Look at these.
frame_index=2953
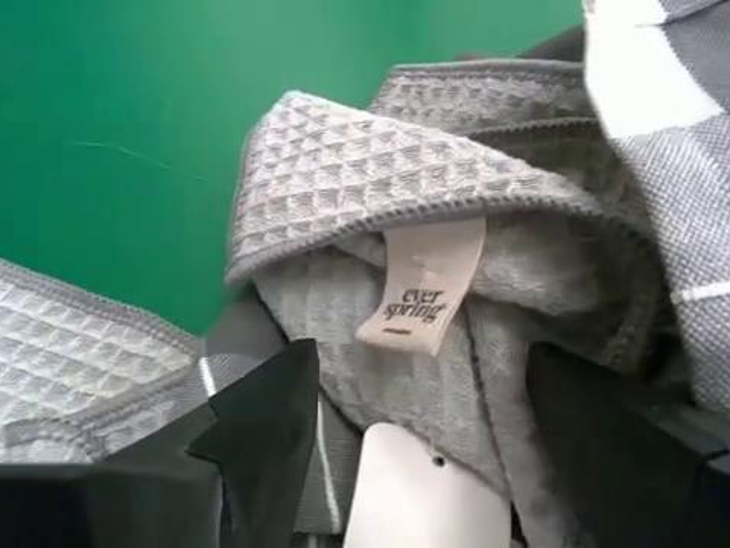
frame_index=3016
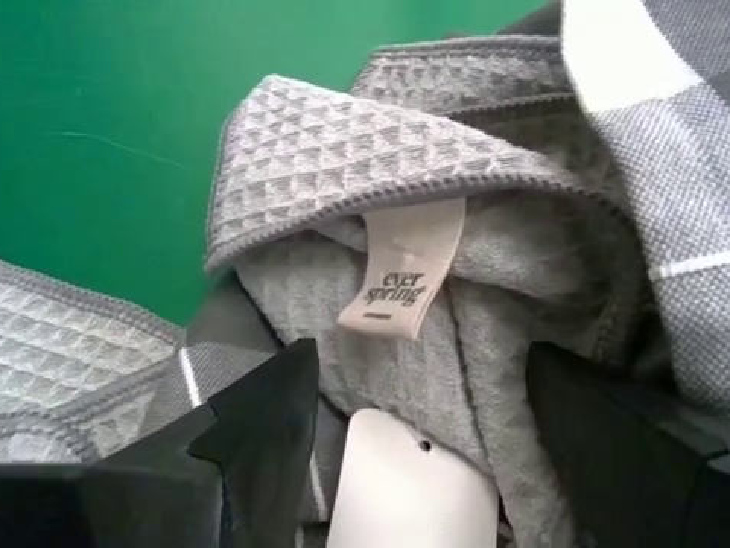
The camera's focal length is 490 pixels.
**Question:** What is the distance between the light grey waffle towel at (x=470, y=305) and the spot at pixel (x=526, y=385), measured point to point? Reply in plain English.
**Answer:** The light grey waffle towel at (x=470, y=305) and the spot at pixel (x=526, y=385) sit about 0.022 m from each other.

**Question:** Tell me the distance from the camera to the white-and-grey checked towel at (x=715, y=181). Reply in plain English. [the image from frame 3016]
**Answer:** The depth at the white-and-grey checked towel at (x=715, y=181) is 0.070 m.

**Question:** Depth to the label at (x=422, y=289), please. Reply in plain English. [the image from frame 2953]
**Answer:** The depth at the label at (x=422, y=289) is 0.110 m.

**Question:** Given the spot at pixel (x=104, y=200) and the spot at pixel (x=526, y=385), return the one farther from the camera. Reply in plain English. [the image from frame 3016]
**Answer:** Given the spot at pixel (x=104, y=200) and the spot at pixel (x=526, y=385), the farther one from the lens is the spot at pixel (x=104, y=200).

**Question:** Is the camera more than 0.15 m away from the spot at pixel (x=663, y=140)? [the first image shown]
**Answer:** no

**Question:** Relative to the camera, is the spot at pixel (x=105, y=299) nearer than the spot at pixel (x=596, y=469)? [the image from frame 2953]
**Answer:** no

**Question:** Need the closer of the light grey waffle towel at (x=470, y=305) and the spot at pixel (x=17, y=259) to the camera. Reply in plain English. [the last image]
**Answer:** Weighing the light grey waffle towel at (x=470, y=305) against the spot at pixel (x=17, y=259) for camera distance, the nearer is the light grey waffle towel at (x=470, y=305).

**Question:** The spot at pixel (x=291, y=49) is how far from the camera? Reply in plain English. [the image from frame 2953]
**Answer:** The spot at pixel (x=291, y=49) appears at a camera distance of 0.204 m.

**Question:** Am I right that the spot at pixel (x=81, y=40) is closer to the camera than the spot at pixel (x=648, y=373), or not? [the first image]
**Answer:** no

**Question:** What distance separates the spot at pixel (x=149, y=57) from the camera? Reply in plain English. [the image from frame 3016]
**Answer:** Measured from the camera, the spot at pixel (x=149, y=57) is 0.193 m away.

